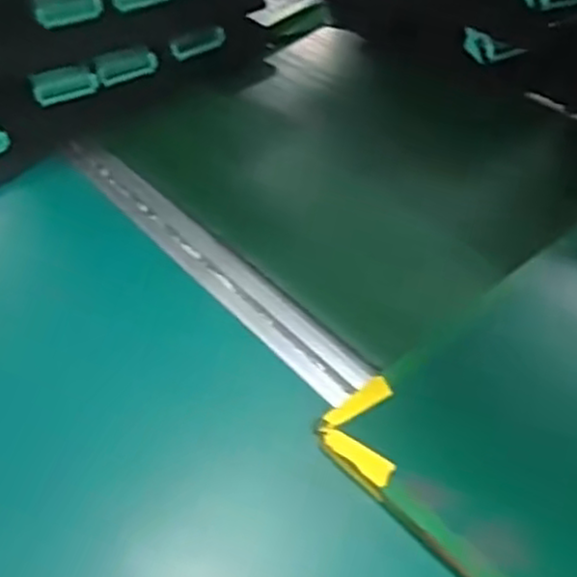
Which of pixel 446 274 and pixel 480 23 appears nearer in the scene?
pixel 446 274

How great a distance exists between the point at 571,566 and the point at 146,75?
2.329 feet

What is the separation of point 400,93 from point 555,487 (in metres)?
0.547

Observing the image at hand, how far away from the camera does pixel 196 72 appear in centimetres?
93.3

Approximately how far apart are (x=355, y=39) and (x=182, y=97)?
0.871ft

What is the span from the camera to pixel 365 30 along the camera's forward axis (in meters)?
1.022

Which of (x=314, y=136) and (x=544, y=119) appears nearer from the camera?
(x=544, y=119)

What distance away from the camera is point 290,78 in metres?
0.984

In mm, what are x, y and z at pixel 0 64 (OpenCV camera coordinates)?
(-330, -257, 853)

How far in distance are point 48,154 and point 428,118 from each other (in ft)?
1.539

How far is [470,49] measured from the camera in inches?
35.13

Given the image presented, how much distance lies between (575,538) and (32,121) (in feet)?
2.390

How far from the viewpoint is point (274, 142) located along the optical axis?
38.02 inches

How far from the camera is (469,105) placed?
897mm

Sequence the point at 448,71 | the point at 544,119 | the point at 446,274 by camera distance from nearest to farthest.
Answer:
the point at 446,274 < the point at 544,119 < the point at 448,71

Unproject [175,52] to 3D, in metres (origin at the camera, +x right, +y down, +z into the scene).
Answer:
(-0.139, -0.290, 0.914)

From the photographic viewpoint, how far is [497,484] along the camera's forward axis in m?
0.673

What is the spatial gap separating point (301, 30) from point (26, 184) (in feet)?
1.400

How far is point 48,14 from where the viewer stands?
0.817 meters

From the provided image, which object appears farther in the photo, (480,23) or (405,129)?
(405,129)

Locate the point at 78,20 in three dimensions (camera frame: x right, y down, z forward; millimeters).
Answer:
(-237, -303, 842)

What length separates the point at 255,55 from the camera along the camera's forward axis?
0.969 meters

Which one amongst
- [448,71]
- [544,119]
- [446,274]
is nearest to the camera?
[446,274]
